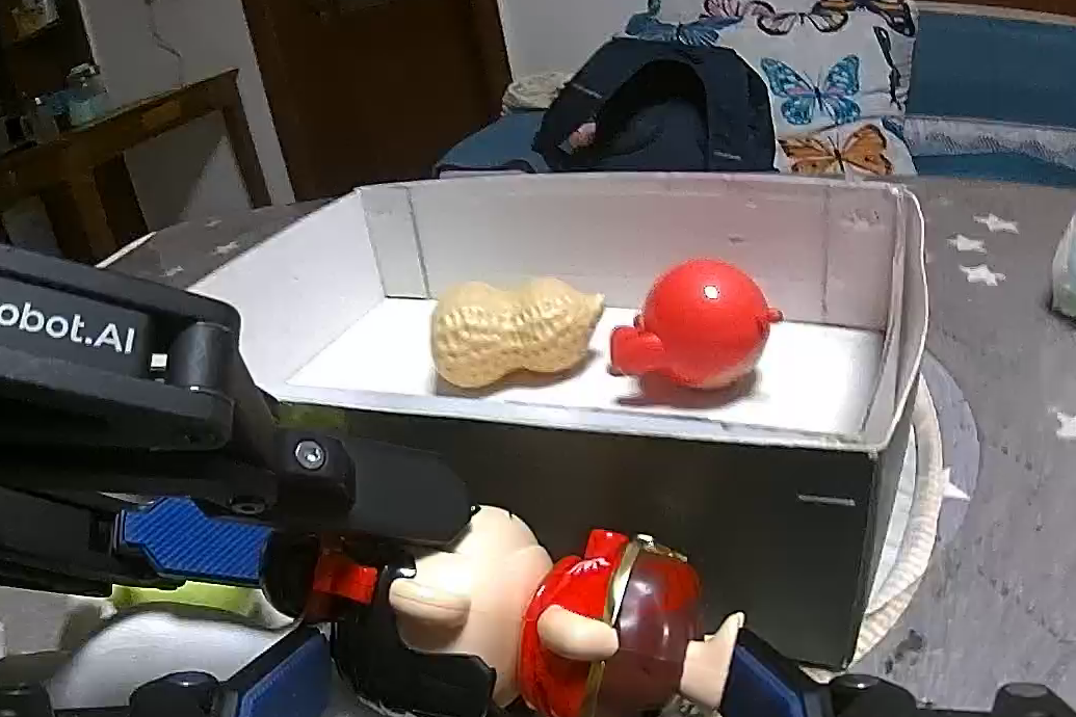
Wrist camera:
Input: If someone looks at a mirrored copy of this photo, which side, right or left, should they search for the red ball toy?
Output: Left.
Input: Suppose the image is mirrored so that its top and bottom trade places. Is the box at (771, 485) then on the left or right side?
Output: Right.
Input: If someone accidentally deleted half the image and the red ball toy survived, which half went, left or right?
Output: Left.
